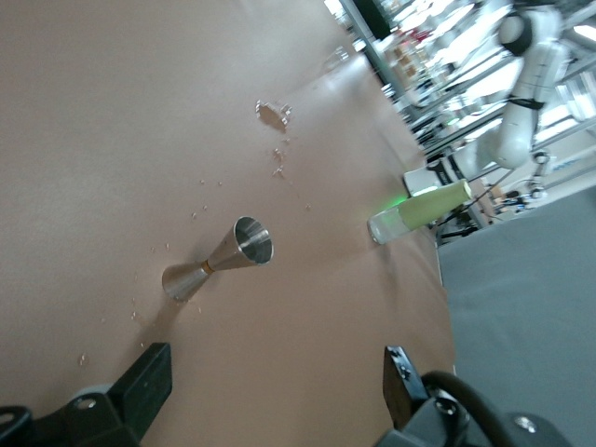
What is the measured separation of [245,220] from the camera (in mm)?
333

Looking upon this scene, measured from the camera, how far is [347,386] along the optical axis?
0.55 metres

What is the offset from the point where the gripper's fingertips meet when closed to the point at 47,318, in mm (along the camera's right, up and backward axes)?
(-187, -9, -115)

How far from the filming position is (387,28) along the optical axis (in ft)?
7.35

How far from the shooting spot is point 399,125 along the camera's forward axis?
67.20 inches

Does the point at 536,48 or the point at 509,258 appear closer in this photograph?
the point at 536,48

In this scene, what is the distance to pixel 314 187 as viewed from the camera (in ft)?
2.41

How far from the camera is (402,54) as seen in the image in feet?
8.19

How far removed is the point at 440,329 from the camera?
96.4 centimetres

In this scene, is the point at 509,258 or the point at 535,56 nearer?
the point at 535,56

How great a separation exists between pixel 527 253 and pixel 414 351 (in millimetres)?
1357

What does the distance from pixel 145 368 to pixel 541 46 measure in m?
1.27

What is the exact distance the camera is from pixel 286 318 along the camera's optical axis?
0.50 metres

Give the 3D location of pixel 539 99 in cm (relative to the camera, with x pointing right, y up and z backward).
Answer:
(70.0, 37.6, -104.8)

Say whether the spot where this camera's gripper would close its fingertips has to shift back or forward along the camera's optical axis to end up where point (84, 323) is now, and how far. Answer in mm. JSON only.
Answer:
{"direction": "forward", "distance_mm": 134}

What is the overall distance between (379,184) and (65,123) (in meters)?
0.86

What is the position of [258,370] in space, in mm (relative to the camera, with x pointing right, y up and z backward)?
(-50, -168, -423)

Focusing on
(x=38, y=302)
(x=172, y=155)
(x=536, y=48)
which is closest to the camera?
(x=38, y=302)

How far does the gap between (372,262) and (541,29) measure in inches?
33.07

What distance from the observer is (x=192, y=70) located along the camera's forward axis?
57.2 cm

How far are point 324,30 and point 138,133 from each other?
1.16 m

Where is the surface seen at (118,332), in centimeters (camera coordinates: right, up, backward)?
(-16.1, -9.3, -31.6)

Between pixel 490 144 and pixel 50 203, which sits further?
pixel 490 144

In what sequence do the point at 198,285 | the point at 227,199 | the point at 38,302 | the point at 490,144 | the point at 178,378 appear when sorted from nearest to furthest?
the point at 38,302, the point at 178,378, the point at 198,285, the point at 227,199, the point at 490,144

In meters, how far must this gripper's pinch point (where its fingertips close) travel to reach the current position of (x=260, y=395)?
0.28

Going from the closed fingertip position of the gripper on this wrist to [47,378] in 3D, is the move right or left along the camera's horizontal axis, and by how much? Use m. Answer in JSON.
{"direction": "left", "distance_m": 0.177}

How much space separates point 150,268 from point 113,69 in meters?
0.26
